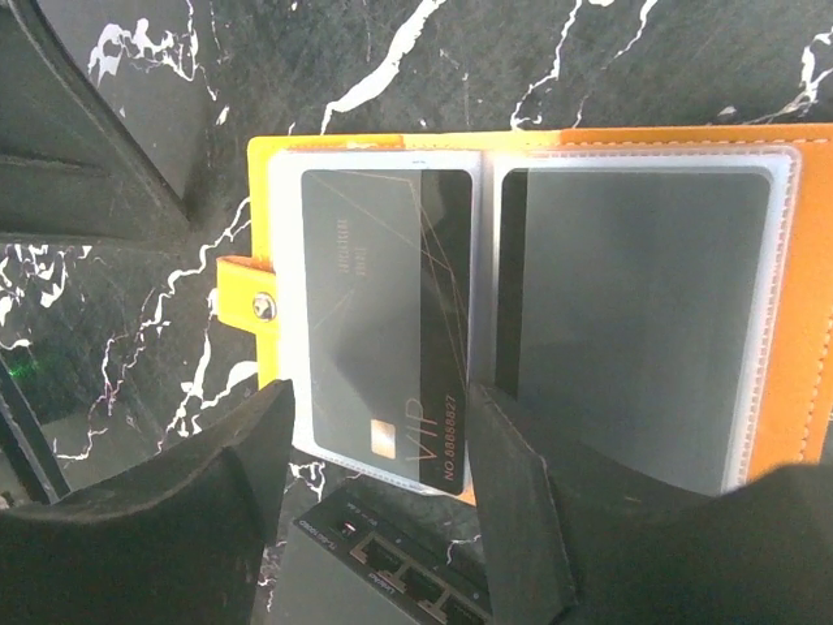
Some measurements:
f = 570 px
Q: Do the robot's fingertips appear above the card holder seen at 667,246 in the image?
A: no
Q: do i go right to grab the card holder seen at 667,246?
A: yes
